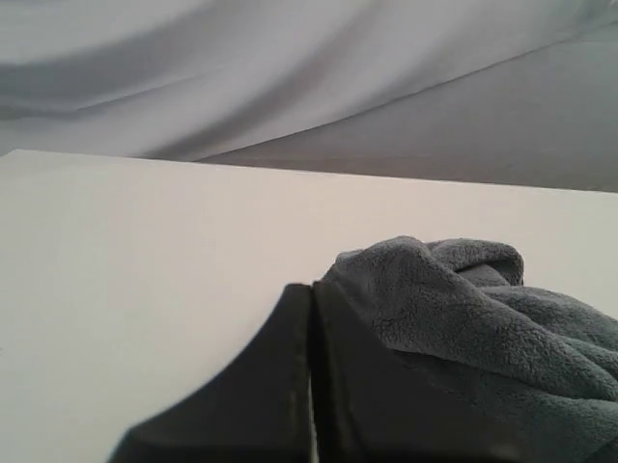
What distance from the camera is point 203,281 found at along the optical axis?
45.4cm

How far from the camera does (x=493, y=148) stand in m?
1.037

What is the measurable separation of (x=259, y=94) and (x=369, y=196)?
18.98 inches

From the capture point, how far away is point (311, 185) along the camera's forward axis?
0.648 m

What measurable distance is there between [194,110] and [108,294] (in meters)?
0.675

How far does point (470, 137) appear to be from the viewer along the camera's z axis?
1027mm

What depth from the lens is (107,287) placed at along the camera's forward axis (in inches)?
17.34

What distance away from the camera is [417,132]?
1.027 metres

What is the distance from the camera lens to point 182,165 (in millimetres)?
692

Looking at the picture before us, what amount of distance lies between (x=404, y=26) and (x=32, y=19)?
749 mm

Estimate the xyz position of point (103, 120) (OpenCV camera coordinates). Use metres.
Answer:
(-0.454, -0.201, 1.069)

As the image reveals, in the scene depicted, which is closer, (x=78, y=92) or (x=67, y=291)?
(x=67, y=291)

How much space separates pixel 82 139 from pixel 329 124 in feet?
1.857

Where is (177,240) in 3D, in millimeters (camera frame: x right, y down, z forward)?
(-141, 33, 515)

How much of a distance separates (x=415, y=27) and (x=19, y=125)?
89.6 centimetres

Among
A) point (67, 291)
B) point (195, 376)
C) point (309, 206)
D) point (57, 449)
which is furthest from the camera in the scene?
point (309, 206)

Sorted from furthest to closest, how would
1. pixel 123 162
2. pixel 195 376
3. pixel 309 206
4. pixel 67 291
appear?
pixel 123 162 → pixel 309 206 → pixel 67 291 → pixel 195 376

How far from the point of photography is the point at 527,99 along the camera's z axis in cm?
98.6

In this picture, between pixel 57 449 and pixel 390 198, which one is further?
pixel 390 198

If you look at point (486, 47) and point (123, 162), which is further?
point (486, 47)

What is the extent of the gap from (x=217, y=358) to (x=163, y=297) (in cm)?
9.4

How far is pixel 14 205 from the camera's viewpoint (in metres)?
0.569

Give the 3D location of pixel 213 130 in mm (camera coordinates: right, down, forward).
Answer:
(-207, -176, 1053)
